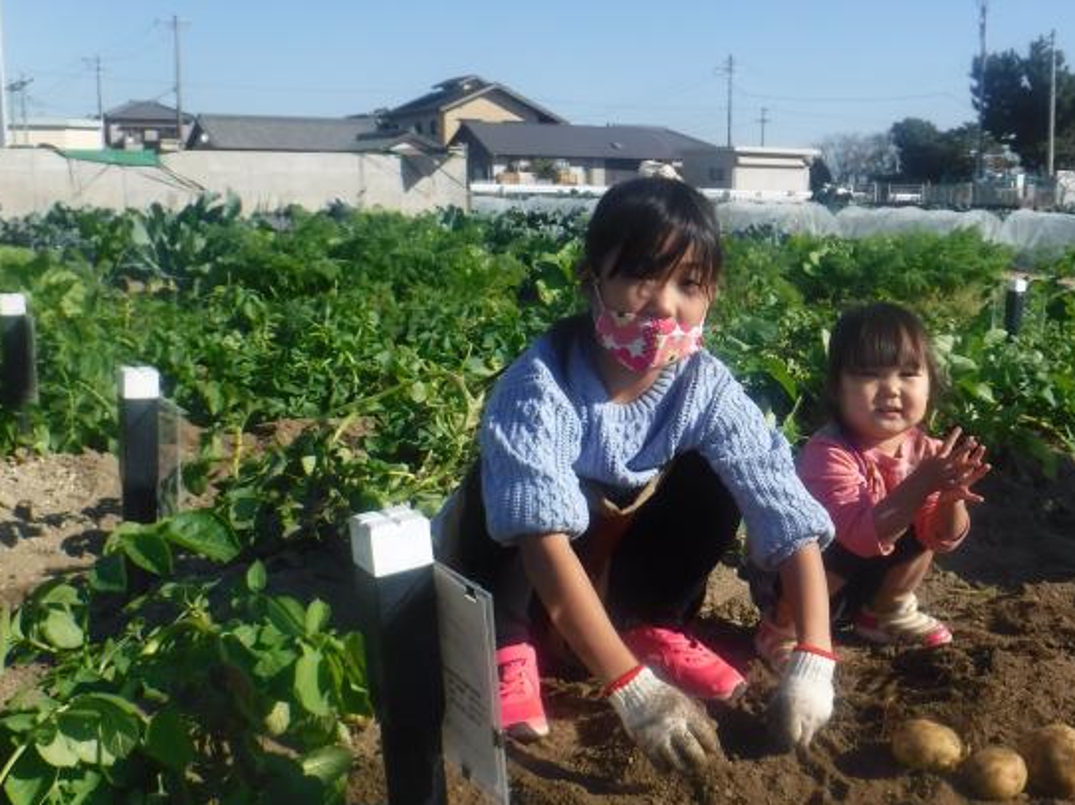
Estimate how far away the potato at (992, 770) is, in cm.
264.3
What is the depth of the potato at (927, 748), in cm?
271.7
